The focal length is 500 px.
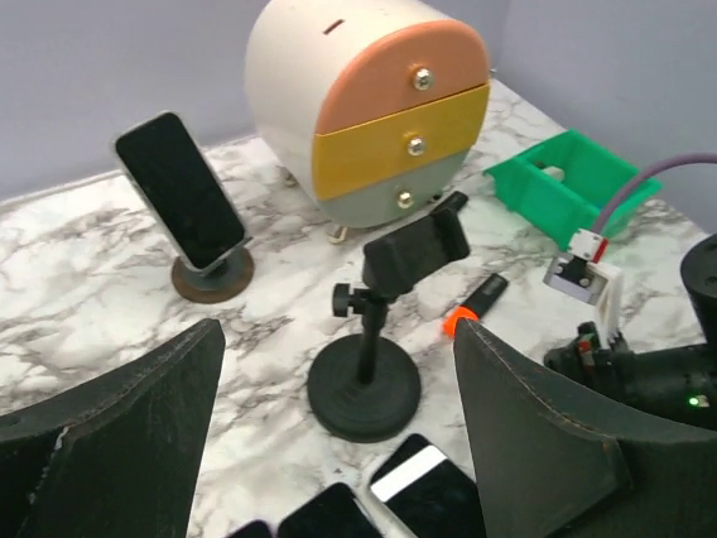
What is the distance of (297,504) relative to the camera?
41.8 cm

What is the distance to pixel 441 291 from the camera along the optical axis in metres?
0.576

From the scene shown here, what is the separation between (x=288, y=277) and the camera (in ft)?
1.894

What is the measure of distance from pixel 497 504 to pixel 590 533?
0.134 ft

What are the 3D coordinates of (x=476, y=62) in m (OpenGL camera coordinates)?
(0.124, 0.217, -0.516)

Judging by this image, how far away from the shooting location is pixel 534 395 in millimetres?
87

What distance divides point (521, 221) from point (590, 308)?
15.0cm

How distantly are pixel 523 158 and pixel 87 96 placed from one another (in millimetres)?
564

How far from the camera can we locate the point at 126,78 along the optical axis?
0.614 metres

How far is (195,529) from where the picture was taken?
40.2cm

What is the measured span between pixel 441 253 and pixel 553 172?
41.3 cm

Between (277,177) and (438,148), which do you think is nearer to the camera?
(438,148)

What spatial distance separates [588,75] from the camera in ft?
2.544

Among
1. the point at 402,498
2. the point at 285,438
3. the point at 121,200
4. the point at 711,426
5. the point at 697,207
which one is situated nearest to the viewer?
the point at 711,426

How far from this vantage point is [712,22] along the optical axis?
60.2cm

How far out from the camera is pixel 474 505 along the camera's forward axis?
41.7 cm

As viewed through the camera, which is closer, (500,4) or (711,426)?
(711,426)

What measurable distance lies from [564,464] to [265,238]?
22.42 inches

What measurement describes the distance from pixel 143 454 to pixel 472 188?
25.69 inches

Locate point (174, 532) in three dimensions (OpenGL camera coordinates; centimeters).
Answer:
(-4.1, -5.9, -11.0)

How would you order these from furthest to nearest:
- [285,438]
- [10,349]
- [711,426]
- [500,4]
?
[500,4], [10,349], [285,438], [711,426]

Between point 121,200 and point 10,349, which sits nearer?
point 10,349

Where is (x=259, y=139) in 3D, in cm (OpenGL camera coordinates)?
(-14.9, 19.5, -74.4)
